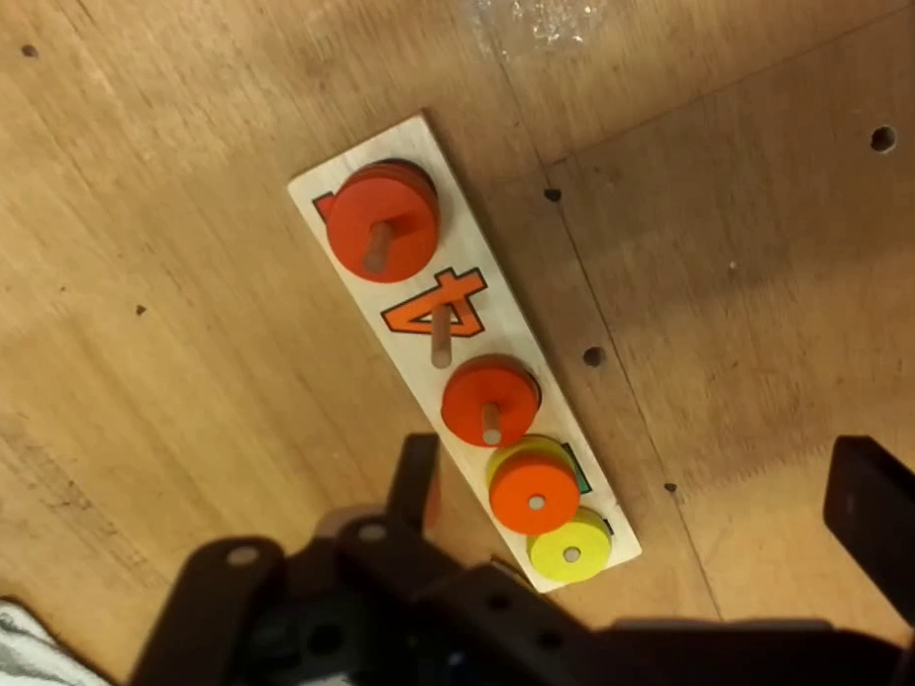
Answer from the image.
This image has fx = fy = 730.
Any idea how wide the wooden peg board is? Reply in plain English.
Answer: It's about 2.2 inches across.
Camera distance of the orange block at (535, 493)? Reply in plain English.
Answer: The camera is 11.3 inches from the orange block at (535, 493).
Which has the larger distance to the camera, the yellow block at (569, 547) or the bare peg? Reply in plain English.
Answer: The yellow block lies farther out.
